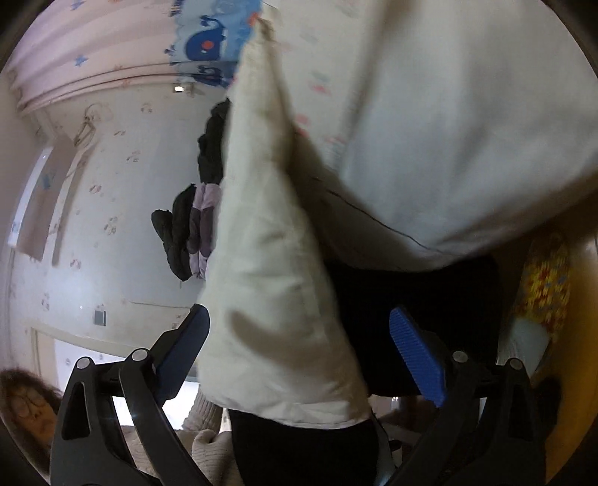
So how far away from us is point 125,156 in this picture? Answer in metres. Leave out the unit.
1.247
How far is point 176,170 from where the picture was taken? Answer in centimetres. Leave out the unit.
137.2
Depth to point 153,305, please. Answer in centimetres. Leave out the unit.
105.9
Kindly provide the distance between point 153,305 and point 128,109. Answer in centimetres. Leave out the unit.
145.0
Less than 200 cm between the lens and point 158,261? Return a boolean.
true
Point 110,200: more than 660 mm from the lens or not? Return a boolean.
true
